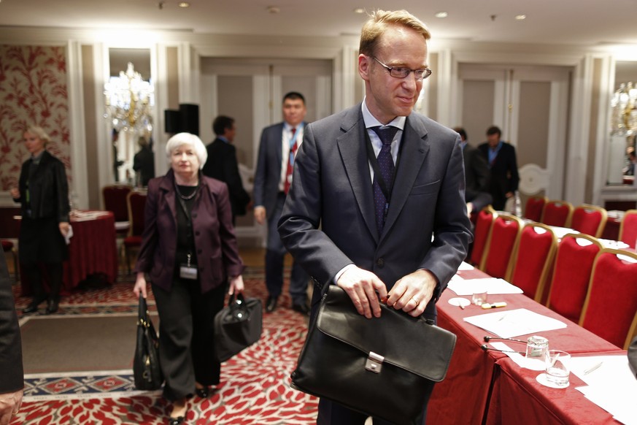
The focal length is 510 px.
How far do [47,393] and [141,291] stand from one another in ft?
3.37

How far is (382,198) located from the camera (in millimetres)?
1427

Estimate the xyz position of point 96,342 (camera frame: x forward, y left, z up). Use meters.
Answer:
(3.91, 1.69, -0.98)

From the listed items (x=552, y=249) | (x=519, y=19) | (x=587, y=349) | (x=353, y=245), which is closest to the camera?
(x=353, y=245)

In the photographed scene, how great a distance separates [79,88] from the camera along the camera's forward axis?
6.80 m

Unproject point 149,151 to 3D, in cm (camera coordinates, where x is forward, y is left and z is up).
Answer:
(709, 233, 84)

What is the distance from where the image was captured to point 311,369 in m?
1.26

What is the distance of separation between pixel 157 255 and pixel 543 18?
5439mm

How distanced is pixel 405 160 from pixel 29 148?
13.4 ft

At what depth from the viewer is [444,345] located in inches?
49.6

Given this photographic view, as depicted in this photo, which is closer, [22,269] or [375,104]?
[375,104]

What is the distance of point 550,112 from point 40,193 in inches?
280

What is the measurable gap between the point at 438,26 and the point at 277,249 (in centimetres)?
394

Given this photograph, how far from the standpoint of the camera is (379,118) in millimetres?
1455

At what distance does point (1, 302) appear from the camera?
3.90ft

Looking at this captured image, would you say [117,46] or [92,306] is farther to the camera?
[117,46]

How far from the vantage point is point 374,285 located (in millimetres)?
1246

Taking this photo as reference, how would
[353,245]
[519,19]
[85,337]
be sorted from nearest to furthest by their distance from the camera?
[353,245], [85,337], [519,19]

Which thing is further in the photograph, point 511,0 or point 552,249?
point 511,0

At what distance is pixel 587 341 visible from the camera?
187 cm

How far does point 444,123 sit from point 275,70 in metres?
2.56

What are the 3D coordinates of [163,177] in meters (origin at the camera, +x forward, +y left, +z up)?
(2.81, 0.84, 0.19)

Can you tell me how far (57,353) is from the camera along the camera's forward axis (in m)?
3.70
